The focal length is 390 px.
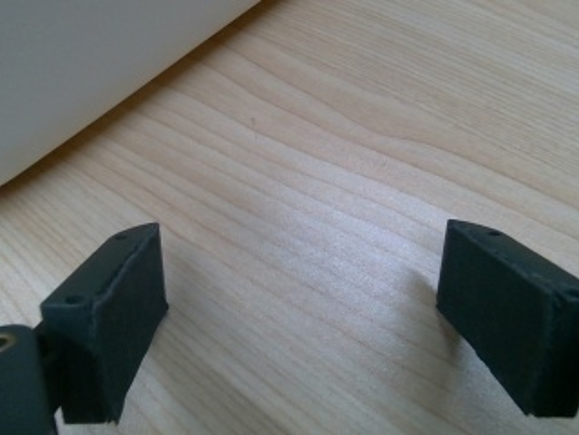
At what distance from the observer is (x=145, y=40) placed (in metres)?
0.126

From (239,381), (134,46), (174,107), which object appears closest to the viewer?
(239,381)

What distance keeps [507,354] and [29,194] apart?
0.137 metres

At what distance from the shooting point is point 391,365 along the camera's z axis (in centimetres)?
10.3

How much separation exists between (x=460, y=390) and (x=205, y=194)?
0.297ft

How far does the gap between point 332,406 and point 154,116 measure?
11.2cm

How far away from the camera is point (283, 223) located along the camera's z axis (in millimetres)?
123

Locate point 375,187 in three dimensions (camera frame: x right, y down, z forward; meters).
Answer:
(0.028, -0.010, 0.131)

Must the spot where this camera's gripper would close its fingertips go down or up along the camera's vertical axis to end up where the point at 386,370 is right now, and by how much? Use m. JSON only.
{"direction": "down", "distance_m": 0.033}

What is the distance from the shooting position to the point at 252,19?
0.172 meters

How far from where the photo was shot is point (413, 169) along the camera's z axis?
0.445 ft

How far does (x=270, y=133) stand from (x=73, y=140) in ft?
0.230

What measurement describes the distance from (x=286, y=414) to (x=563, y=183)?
0.117 m

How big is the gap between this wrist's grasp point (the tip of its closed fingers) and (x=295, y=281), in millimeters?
12

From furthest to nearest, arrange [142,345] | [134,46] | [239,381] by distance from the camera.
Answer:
[134,46] → [239,381] → [142,345]

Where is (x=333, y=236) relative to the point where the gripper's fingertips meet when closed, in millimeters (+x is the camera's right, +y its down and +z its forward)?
(11, -1, 8)

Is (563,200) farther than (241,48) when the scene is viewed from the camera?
No

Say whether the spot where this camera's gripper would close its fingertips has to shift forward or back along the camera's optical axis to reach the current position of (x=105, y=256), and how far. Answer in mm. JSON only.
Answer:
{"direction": "back", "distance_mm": 39}

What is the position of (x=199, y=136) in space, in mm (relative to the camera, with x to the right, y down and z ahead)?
(-32, -29, 138)

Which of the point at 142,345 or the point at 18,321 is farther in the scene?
the point at 18,321

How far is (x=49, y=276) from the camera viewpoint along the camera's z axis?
110mm

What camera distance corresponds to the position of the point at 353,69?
15.9cm

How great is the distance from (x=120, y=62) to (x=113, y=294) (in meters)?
0.089

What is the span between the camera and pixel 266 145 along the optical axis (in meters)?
0.138

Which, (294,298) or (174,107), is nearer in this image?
(294,298)

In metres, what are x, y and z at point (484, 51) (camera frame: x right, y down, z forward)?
(0.081, -0.069, 0.168)

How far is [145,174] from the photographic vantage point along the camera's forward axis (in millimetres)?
129
